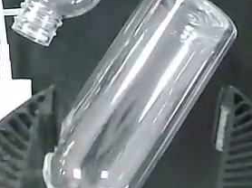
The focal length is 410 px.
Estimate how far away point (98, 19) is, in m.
0.195
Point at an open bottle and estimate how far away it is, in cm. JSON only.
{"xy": [145, 97], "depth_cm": 15.8}
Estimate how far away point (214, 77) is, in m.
0.187
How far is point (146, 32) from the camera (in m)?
0.161
